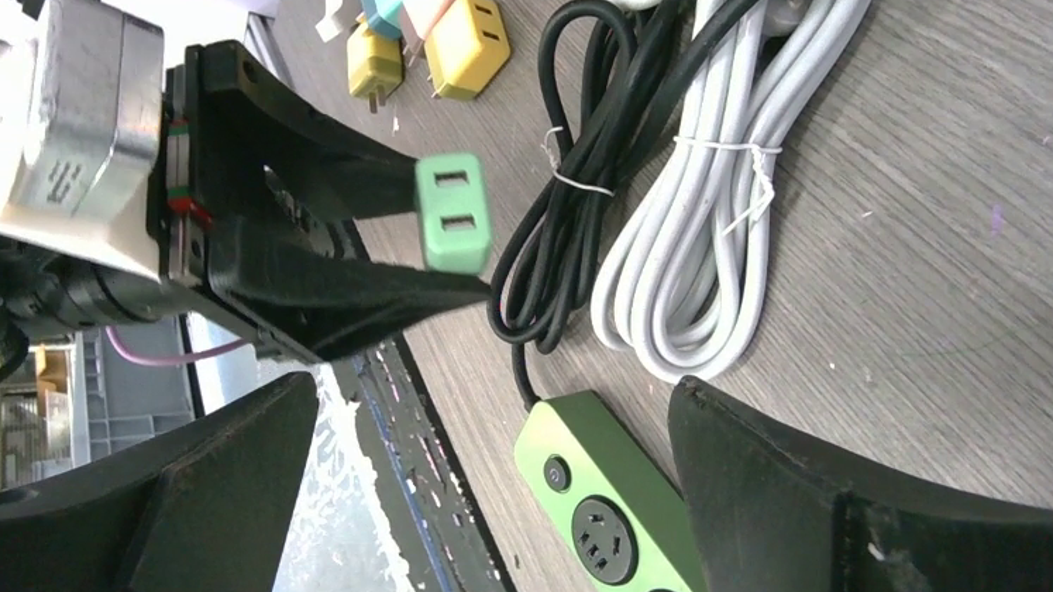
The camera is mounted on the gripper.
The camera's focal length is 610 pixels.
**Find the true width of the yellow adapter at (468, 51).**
Something like 5.6 centimeters.

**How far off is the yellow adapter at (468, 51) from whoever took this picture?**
The camera is 32.8 centimeters from the yellow adapter at (468, 51).

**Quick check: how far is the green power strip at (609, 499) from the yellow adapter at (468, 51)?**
It's about 23.9 centimeters.

